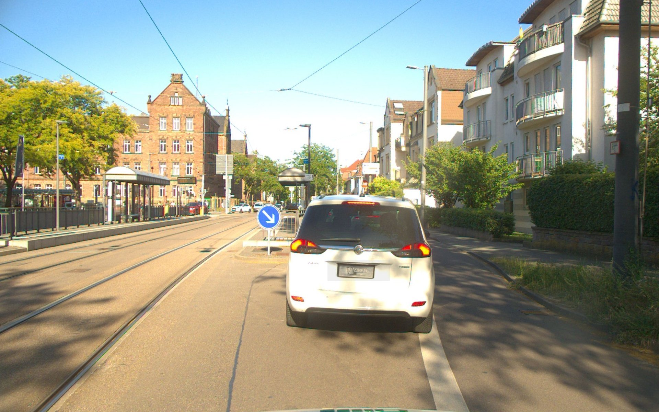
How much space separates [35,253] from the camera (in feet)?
55.1

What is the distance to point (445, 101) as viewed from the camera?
164ft

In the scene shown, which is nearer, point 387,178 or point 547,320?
point 547,320

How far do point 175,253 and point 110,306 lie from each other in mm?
8862

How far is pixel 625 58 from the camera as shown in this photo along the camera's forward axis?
8.75m

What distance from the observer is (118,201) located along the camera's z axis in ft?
108

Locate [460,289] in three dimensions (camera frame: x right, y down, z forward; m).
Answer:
(2.39, 1.59, 10.56)

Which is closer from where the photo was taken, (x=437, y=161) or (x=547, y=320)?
(x=547, y=320)

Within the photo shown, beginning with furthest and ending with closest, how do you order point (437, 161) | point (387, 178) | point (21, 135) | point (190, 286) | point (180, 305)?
point (387, 178)
point (21, 135)
point (437, 161)
point (190, 286)
point (180, 305)

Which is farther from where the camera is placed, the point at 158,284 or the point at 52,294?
the point at 158,284

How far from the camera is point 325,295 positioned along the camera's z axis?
617 cm

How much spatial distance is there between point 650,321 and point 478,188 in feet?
75.4

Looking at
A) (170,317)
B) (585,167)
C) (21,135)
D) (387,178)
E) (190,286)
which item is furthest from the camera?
(387,178)

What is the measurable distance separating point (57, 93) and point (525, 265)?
169 ft

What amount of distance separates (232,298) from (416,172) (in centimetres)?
2695

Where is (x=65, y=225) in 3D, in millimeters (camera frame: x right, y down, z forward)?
(-12416, 1018, 25490)

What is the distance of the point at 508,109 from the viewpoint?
33.9 meters

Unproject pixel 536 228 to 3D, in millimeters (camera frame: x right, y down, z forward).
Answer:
(6959, 857, 19097)

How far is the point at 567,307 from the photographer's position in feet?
27.8

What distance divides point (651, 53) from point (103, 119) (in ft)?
182

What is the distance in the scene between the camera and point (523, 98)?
30364 mm

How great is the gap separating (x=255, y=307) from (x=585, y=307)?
471 centimetres

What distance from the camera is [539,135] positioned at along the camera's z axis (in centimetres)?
2895
